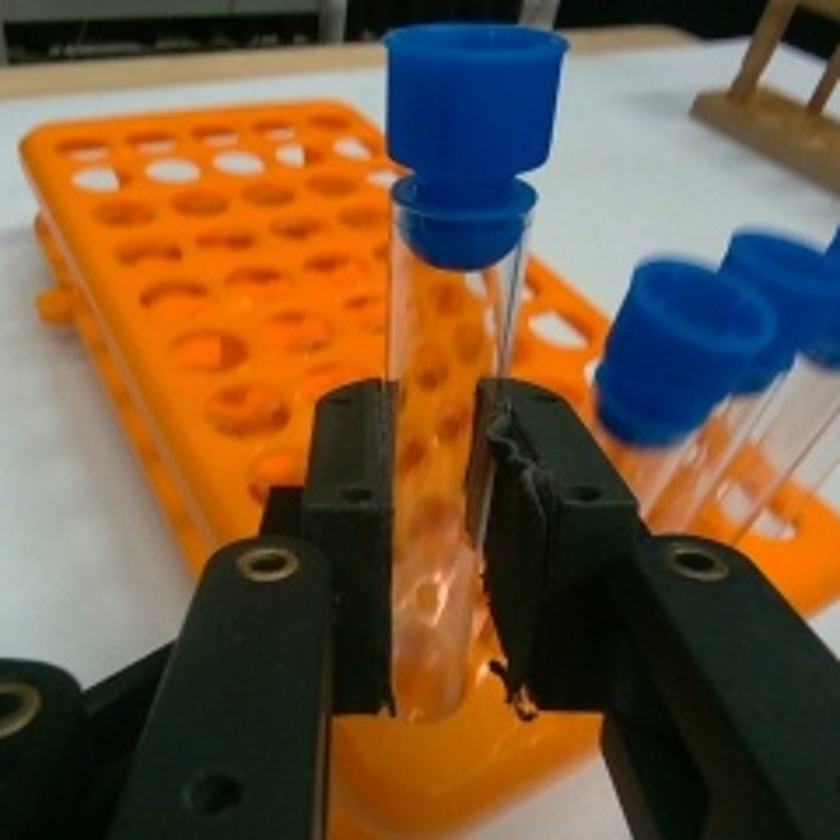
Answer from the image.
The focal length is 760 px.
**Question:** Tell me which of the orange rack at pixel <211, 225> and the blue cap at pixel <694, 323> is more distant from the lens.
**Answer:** The orange rack.

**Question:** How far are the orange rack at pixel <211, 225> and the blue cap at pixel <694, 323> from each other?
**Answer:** 163 mm.

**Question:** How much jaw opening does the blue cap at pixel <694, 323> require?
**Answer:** 15 mm.

